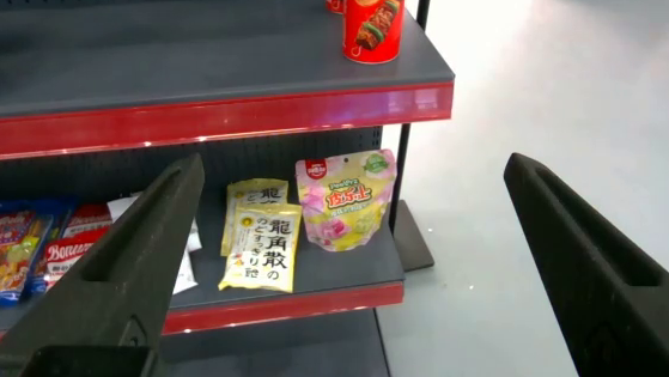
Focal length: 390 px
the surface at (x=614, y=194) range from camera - 167.0cm
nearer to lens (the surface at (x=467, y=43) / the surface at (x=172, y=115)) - the surface at (x=172, y=115)
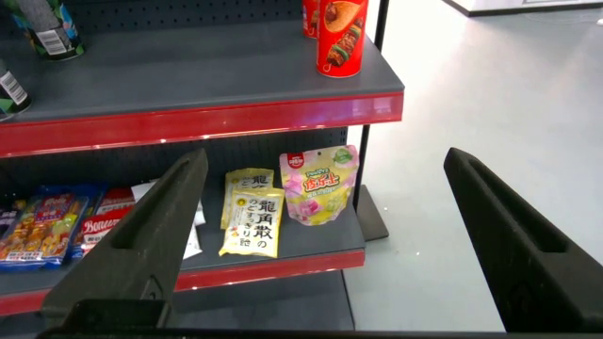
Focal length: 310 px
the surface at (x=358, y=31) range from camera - 40.9cm
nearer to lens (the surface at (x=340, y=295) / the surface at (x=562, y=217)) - the surface at (x=340, y=295)
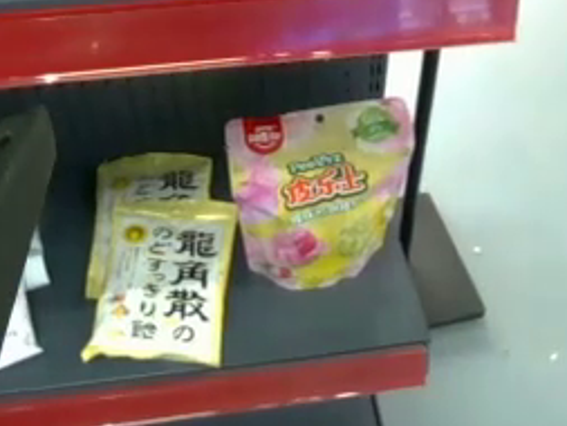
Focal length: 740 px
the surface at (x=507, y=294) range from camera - 143.9cm
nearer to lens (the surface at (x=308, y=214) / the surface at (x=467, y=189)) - the surface at (x=308, y=214)
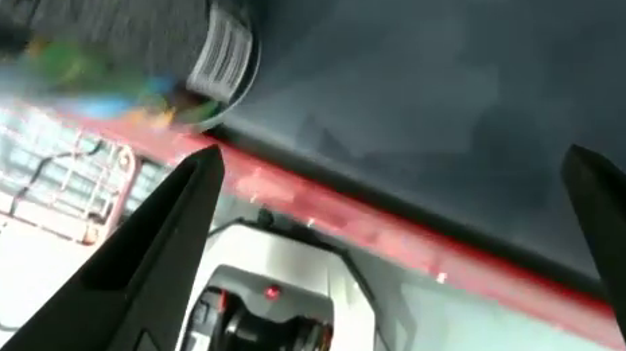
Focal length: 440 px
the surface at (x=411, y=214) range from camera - 17.5cm
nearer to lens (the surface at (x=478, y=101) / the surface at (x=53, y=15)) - the surface at (x=53, y=15)
